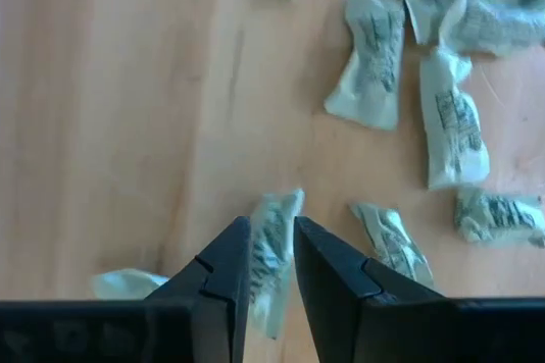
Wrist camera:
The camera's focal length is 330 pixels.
Query: Which way is the small pale packet near (498, 219) from the fingertips, left or right, and how far in mm? Return JSON. Positive means right.
Result: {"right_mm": 95}
Query: how far in front of the tool tip is the small pale packet near (498, 219), along the approach
Use mm. Return JSON.
Result: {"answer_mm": 29}
